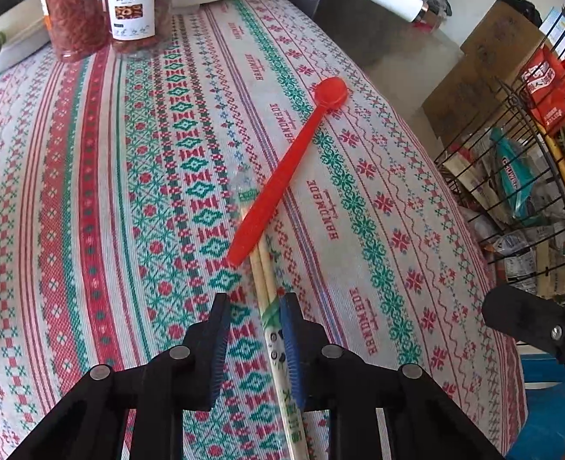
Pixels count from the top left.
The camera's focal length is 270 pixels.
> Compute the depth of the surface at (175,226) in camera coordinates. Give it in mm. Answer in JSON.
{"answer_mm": 134}
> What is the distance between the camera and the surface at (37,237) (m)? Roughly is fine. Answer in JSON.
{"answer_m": 0.11}
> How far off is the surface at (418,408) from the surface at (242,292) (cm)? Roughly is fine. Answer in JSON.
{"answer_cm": 10}
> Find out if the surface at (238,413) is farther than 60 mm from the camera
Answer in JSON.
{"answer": true}
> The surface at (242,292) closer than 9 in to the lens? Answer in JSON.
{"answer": true}
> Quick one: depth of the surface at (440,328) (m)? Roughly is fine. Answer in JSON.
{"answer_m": 0.15}
